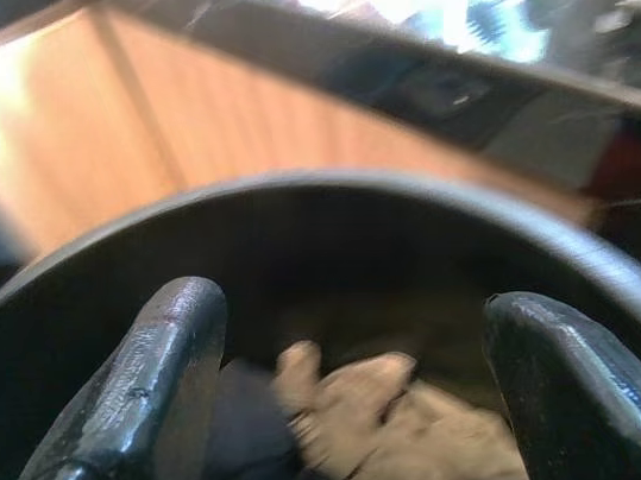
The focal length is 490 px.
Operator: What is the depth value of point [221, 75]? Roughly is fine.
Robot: approx. 29 inches
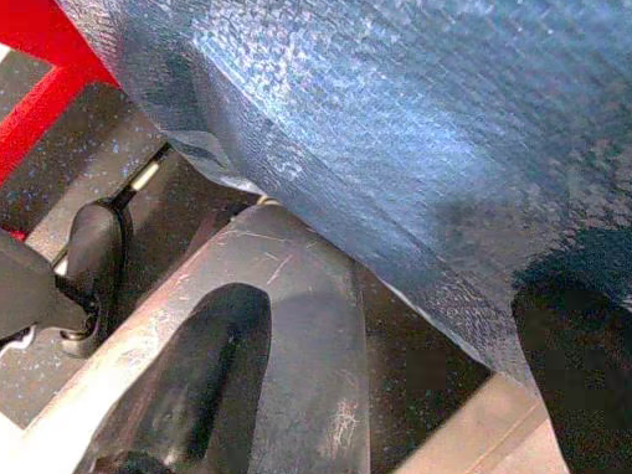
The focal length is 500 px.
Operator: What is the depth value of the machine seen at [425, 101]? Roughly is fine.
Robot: approx. 3 inches
